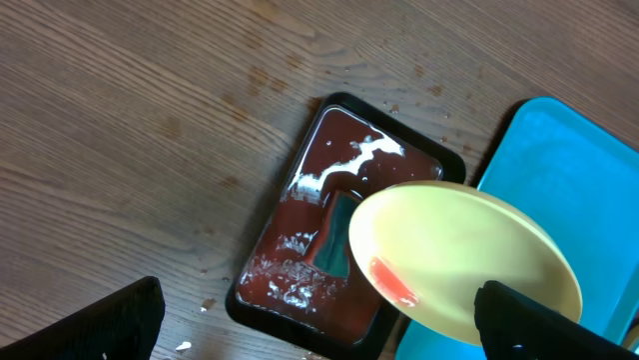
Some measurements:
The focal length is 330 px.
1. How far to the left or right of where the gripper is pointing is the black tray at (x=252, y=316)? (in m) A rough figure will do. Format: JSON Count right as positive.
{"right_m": -0.08}
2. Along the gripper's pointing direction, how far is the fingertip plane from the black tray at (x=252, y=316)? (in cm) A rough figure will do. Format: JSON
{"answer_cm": 19}
